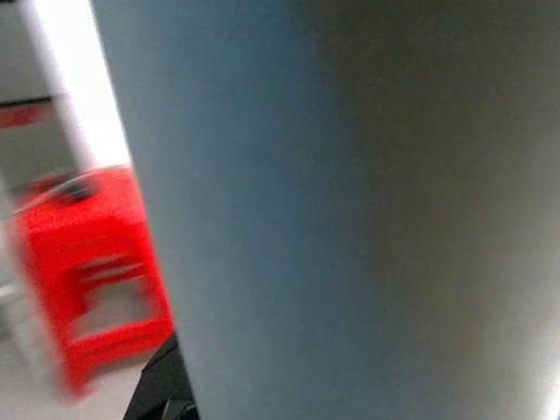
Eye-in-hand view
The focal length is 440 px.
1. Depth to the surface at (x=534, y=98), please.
It's about 4.3 cm away.
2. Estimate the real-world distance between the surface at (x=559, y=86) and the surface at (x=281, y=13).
It's about 2.8 cm.
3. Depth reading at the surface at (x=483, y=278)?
The depth is 4.8 cm.
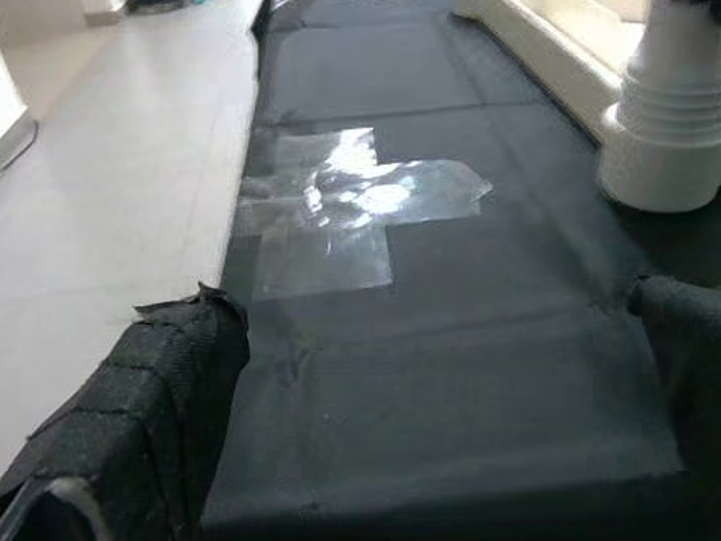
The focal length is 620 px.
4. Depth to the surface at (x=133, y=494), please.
It's about 6.7 cm away.
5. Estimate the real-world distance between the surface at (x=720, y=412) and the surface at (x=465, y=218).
It's about 20.5 cm.
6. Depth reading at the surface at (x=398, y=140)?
The depth is 34.4 cm.
